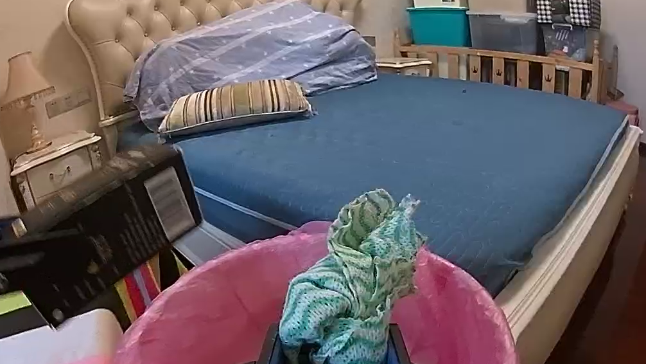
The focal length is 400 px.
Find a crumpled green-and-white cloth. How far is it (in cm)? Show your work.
Pixel: (355, 292)
Opposite edges: (283, 308), (388, 336)
Size in the image = √((388 - 283)² + (336 - 308)²) = 109 px
Real size ≈ 2.9 cm
Distance = focal length · real size / size in the image = 400 · 2.9 / 109 = 10.6 cm
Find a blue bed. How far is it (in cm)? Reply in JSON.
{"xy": [426, 150], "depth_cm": 92.5}
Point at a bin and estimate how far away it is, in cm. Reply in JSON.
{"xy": [175, 330], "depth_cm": 24.5}
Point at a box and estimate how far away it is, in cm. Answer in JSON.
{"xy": [124, 215], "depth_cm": 13.5}
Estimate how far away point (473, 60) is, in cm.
271.3
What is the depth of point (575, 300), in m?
0.791
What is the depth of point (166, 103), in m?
1.509
